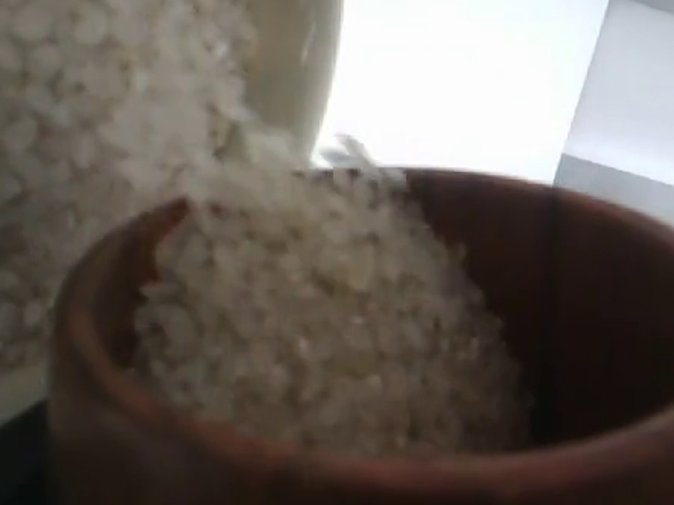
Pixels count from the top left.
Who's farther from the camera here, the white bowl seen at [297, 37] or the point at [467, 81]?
point at [467, 81]

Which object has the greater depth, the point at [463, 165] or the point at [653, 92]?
point at [653, 92]

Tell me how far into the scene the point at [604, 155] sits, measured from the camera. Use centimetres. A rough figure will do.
40

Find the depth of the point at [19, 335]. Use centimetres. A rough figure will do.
12

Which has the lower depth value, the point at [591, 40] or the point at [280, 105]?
point at [280, 105]

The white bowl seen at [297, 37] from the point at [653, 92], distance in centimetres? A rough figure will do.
30

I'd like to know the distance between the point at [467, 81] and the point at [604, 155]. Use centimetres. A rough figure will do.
14

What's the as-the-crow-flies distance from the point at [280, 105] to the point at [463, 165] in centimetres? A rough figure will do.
19

